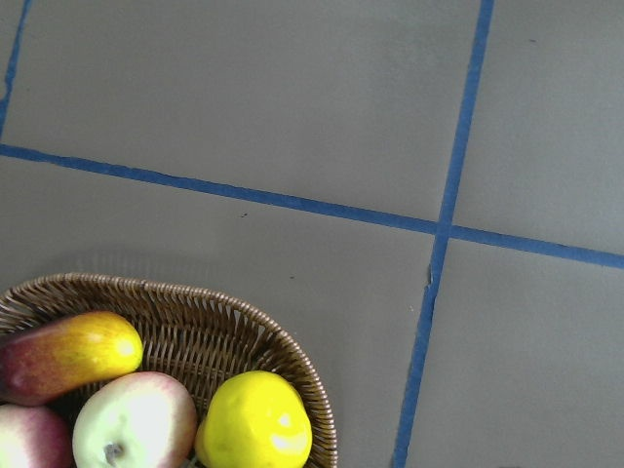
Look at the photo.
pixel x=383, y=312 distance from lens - 35.6 centimetres
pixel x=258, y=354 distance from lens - 35.4 centimetres
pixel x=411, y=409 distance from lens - 34.9 centimetres
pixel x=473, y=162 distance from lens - 35.5 centimetres
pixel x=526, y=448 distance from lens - 33.8 centimetres
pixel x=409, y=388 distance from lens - 35.1 centimetres
